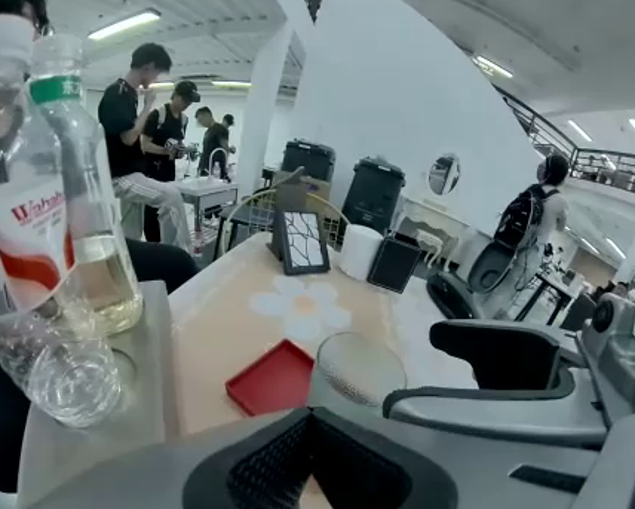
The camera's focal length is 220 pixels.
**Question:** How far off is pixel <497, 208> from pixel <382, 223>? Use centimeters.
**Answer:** 158.3

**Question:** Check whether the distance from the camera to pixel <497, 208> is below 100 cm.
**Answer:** No

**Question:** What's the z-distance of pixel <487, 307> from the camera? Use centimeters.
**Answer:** 145.3

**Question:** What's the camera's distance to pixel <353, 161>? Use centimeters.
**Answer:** 252.7

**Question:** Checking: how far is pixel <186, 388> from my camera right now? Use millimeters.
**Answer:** 186

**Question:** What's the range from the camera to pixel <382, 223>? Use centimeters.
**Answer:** 236.6

